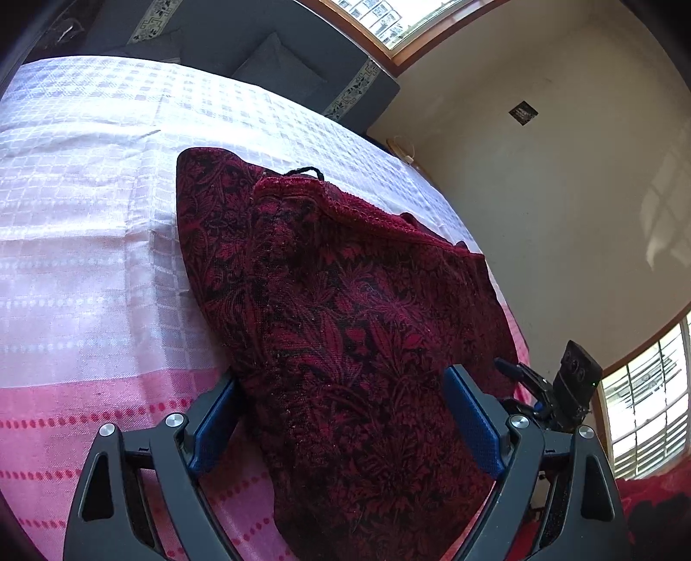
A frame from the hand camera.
> what is distance of point [320, 516] to the camera
(Unit: centimeters)
7.6 cm.
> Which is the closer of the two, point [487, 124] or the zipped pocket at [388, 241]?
No zipped pocket in this image.
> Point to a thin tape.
Not in frame.
> Relative to the camera, is point [264, 477] farther off than point [464, 291]? Reply YES or NO.
NO.
